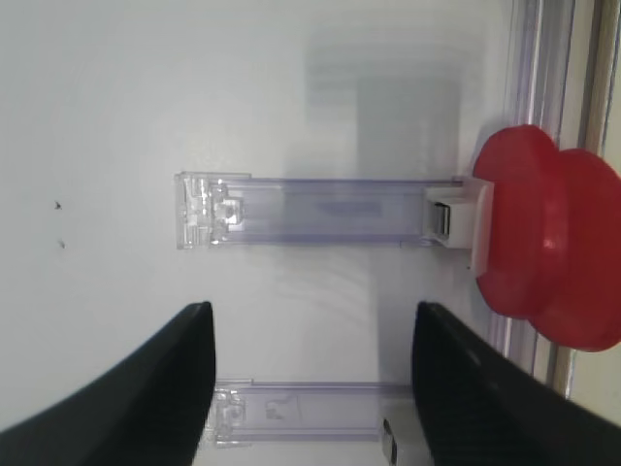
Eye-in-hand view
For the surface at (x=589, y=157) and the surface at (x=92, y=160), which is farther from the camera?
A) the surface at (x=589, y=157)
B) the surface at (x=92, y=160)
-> B) the surface at (x=92, y=160)
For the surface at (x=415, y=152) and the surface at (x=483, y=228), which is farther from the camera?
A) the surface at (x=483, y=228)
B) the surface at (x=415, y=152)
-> B) the surface at (x=415, y=152)
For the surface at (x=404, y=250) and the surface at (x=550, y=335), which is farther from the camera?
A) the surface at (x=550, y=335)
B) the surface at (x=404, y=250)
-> B) the surface at (x=404, y=250)
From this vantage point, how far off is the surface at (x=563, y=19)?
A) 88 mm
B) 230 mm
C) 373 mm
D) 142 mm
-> B) 230 mm
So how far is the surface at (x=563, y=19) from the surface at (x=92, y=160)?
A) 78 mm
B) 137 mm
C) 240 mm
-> C) 240 mm
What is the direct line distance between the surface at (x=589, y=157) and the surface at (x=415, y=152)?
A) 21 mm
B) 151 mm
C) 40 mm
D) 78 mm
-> D) 78 mm
